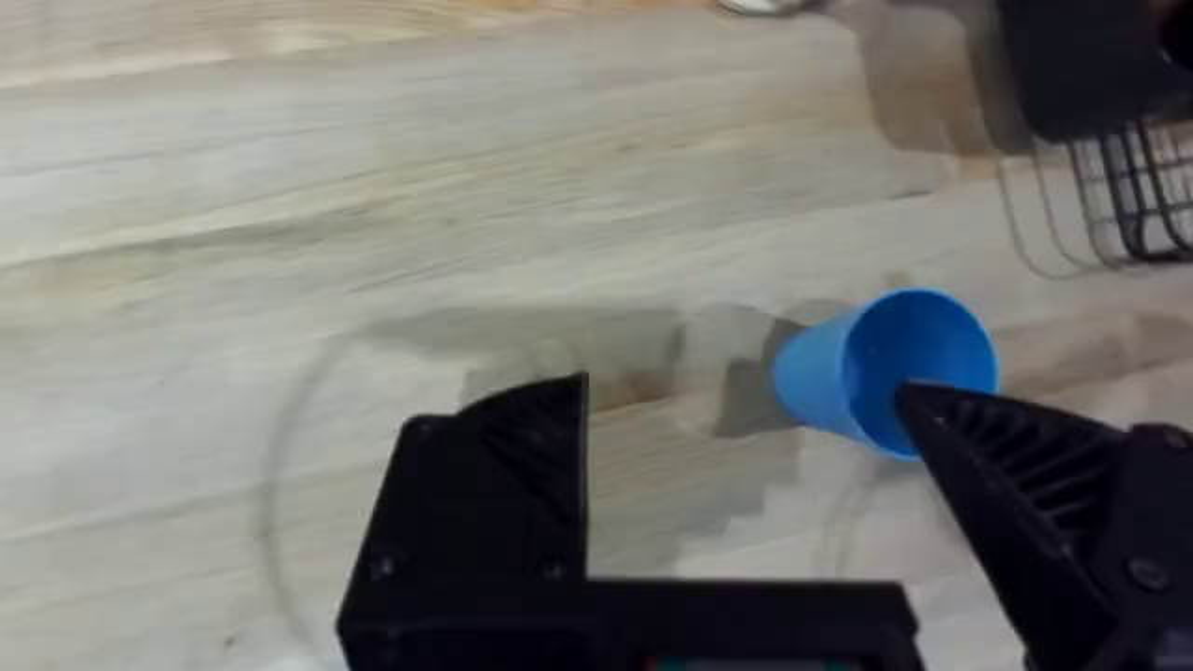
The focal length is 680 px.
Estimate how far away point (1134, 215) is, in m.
0.429
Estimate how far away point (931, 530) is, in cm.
40.1
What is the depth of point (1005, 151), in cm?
42.3
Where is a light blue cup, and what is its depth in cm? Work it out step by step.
Location: (877, 369)
Edge pixels: (800, 421), (988, 335)
Apparent size = √((988 − 800)² + (421 − 335)²) = 207 px
Physical size ≈ 10.2 cm
Depth = focal length × physical size / apparent size = 680 × 10.2 / 207 = 33.5 cm
